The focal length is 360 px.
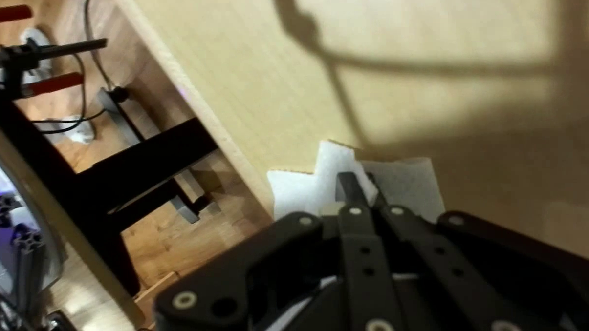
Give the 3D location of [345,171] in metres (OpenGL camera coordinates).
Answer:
(0.025, -0.003, -0.172)

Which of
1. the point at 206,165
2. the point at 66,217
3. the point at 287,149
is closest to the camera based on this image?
the point at 287,149

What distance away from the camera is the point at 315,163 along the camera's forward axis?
0.626 feet

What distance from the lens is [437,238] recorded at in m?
0.104

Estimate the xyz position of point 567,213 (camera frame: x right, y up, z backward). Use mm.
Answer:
(106, -19, -140)

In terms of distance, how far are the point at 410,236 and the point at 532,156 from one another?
6.8 cm

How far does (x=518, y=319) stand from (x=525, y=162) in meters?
0.088

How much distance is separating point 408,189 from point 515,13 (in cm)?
7.9

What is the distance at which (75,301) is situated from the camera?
0.563 m

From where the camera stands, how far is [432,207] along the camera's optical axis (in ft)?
0.532

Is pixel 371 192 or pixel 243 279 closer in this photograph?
pixel 243 279

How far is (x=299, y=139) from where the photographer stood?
0.189m

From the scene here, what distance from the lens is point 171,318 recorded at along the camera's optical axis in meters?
0.080

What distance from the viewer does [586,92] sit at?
0.120 metres

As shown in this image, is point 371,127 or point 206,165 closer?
point 371,127

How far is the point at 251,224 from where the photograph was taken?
145.5 centimetres

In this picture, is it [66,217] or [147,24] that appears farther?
[66,217]

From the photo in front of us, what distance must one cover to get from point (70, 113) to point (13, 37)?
0.410 m

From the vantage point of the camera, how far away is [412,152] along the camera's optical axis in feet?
0.529

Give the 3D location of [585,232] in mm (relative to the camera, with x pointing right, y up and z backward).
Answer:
(113, -26, -139)

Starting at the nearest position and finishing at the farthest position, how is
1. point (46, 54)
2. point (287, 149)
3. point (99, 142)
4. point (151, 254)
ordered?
point (287, 149)
point (46, 54)
point (99, 142)
point (151, 254)

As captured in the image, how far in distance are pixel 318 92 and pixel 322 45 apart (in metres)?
0.022

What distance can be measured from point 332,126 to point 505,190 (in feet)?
0.261
